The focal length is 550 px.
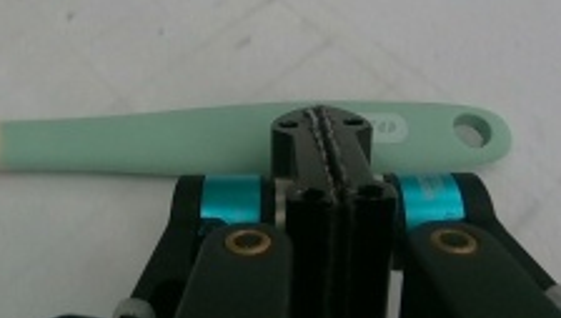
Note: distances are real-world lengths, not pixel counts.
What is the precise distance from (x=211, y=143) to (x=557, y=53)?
0.291ft

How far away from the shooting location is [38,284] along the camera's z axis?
101 mm

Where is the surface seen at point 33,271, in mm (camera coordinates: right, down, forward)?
(-47, 21, 102)

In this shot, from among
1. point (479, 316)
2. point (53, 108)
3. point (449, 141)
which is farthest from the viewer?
point (53, 108)

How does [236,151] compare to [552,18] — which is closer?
[236,151]

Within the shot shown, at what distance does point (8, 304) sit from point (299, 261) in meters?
0.059

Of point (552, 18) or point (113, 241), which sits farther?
point (552, 18)

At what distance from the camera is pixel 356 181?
78 mm

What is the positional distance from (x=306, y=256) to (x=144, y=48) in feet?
0.249

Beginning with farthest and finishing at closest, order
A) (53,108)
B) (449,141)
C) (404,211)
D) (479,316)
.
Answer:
(53,108)
(449,141)
(404,211)
(479,316)

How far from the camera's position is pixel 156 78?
0.125 m

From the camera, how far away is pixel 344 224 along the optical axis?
7.6 centimetres

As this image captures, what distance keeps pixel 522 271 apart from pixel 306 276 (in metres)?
0.027

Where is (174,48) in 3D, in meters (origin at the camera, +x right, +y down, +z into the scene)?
(-0.026, -0.027, 0.129)

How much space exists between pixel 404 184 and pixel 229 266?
0.032 meters

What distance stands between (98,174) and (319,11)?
0.219 ft

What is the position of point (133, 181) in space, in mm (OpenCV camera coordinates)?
(-30, 5, 111)

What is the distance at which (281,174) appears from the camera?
94 mm

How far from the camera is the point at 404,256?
73mm

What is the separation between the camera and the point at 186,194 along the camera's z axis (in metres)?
0.085

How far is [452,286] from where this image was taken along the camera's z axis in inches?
2.44

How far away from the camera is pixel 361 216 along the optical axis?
74 mm

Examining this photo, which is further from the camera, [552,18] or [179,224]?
[552,18]
